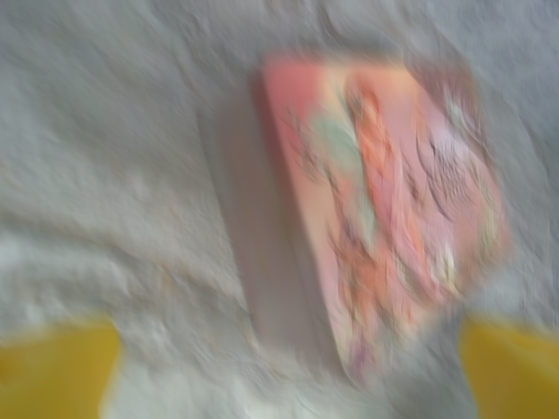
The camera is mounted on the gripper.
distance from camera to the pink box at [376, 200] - 21cm
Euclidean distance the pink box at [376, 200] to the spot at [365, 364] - 9cm
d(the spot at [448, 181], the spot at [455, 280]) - 8cm
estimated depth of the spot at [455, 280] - 25cm
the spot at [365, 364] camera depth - 19cm
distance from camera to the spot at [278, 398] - 25cm
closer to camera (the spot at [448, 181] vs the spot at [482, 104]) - the spot at [448, 181]
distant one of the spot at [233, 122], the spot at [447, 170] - the spot at [447, 170]
